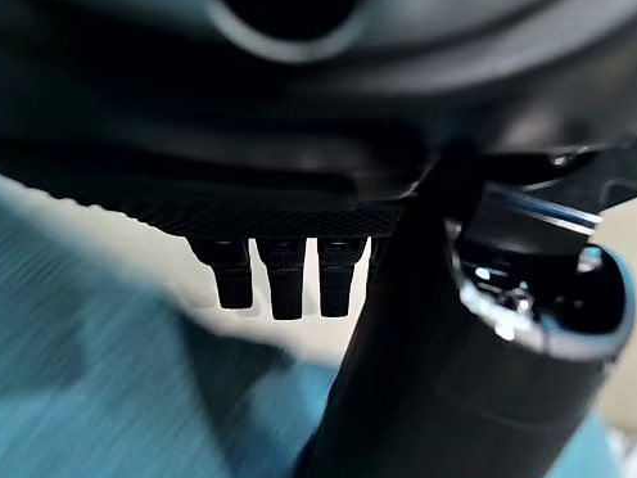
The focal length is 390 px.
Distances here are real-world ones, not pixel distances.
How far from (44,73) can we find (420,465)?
0.259ft

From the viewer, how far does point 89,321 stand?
0.326 ft

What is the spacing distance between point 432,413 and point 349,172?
0.133 ft

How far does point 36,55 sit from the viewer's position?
5.0cm

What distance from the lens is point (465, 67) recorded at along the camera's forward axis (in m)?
0.049

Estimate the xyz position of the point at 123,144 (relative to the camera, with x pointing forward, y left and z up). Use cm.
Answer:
(5.6, 2.7, 1.3)

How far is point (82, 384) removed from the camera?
9.4 centimetres

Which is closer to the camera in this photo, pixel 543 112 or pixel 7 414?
pixel 543 112

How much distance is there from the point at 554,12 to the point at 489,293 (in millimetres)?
36

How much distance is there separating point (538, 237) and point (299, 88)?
0.140 ft

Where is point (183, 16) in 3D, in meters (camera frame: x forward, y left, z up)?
(0.046, 0.015, 0.024)

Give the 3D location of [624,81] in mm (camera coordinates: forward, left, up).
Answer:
(51, -39, 20)

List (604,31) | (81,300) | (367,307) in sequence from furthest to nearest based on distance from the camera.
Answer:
(81,300), (367,307), (604,31)

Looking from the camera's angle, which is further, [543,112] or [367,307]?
[367,307]

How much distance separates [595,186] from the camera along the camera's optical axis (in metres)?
0.060

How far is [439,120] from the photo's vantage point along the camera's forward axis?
0.052 m

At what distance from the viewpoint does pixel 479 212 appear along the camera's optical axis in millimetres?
59

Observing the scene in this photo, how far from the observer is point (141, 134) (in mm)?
55

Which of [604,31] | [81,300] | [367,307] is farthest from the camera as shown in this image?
[81,300]

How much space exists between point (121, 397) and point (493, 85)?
0.330ft

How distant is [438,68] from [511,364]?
0.041 m

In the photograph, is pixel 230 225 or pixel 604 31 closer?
pixel 604 31

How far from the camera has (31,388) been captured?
0.089 metres
